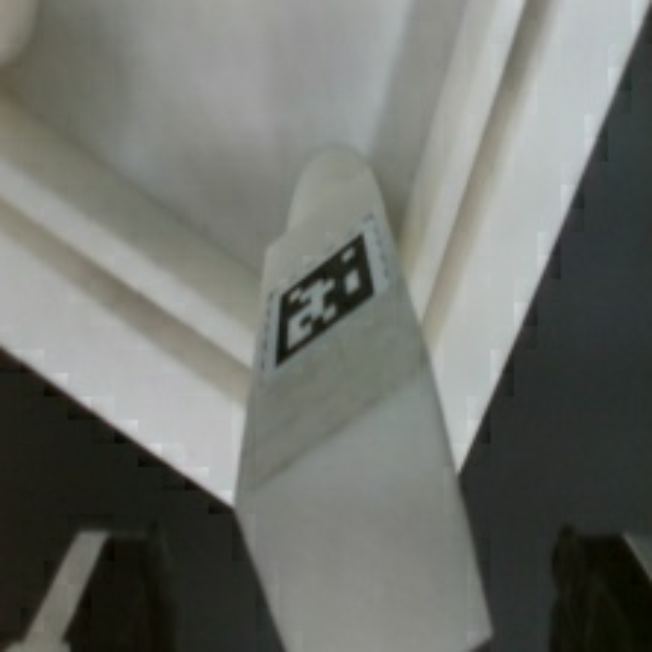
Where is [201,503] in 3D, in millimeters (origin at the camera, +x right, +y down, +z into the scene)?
(-49, 39, 183)

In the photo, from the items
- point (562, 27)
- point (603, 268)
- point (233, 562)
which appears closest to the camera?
point (562, 27)

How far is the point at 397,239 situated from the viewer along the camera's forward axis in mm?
158

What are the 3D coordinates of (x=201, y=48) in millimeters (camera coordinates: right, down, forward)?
(-39, -48, 144)

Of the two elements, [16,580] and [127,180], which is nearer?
[127,180]

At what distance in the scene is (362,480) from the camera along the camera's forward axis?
0.07 meters

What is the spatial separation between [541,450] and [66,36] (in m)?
0.18

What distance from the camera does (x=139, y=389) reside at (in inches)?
5.55

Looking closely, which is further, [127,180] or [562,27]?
[127,180]

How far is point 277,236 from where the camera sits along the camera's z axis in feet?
0.52

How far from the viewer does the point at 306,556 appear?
0.07 meters

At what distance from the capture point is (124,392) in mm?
141

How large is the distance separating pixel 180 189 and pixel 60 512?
0.301 ft

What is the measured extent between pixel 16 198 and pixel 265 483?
4.18 inches

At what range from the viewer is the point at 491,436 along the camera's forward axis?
0.18 meters

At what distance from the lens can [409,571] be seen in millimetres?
72

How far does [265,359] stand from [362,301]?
0.02m

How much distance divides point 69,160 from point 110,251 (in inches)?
1.02

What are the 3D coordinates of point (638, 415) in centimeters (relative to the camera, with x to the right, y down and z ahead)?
(12.0, 1.9, 17.8)

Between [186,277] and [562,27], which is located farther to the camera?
[186,277]

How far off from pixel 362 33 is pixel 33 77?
10.2 centimetres

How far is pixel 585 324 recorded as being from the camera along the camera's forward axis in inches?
6.63

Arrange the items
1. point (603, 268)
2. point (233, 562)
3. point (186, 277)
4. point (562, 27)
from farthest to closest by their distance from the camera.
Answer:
point (233, 562) → point (603, 268) → point (186, 277) → point (562, 27)
